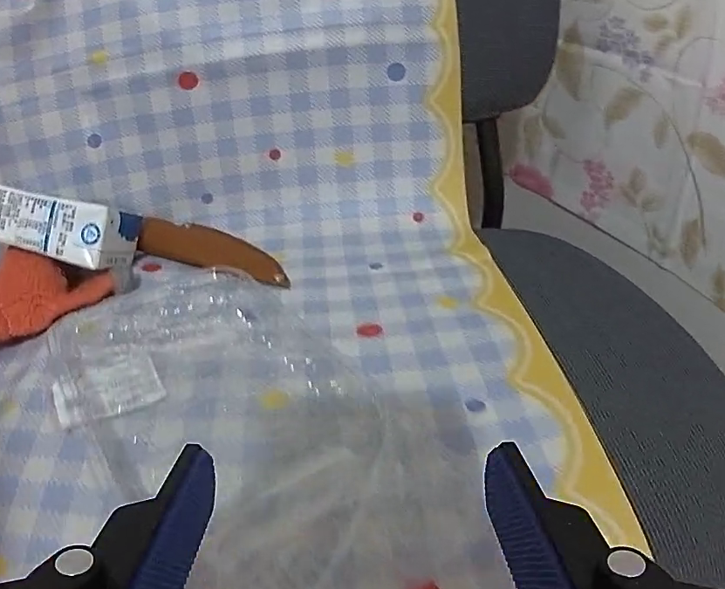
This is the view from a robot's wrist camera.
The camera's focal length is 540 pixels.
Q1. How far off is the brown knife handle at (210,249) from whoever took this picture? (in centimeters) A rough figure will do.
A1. About 39 centimeters.

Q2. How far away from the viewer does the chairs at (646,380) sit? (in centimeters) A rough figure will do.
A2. About 26 centimeters.

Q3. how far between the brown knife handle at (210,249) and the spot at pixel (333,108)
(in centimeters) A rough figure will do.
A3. About 14 centimeters.

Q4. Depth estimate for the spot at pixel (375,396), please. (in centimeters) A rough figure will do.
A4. About 27 centimeters.

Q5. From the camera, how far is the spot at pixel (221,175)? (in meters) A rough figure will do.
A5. About 0.42 meters.

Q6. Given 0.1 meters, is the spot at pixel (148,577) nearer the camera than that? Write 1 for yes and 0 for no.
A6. 1

